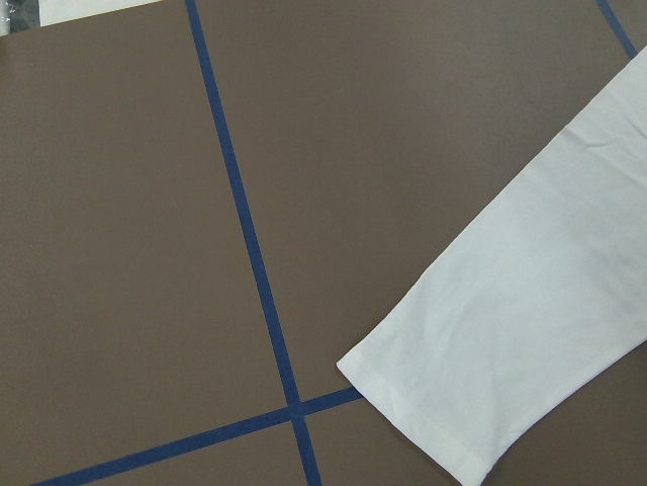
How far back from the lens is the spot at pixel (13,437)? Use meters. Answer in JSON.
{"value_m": 0.33}
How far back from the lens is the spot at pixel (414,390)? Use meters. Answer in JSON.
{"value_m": 0.35}
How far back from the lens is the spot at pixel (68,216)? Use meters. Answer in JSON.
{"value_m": 0.38}
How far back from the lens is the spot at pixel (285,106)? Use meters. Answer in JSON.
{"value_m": 0.42}
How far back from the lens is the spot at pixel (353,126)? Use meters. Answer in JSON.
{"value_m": 0.41}
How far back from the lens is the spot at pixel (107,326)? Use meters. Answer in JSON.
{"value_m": 0.36}
